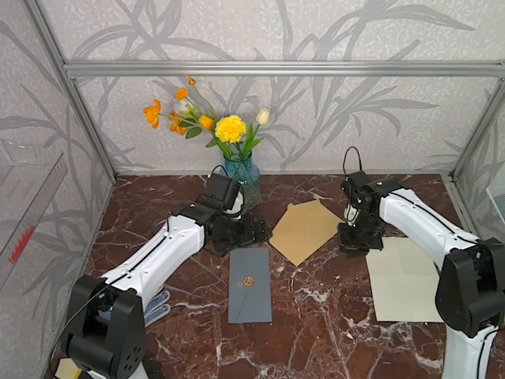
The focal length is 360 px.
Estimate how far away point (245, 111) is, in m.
1.093
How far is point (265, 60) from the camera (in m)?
0.969
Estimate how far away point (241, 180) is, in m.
1.050
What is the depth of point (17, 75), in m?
0.822
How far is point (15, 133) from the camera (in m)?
0.821
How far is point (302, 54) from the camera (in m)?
0.958
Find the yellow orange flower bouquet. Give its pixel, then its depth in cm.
(187, 115), 102.9 cm
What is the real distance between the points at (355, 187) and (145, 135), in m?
0.716
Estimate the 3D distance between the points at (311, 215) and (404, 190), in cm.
45.9
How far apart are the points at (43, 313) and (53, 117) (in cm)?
50.7
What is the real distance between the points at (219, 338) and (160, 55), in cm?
74.2
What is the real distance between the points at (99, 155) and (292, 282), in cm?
73.5
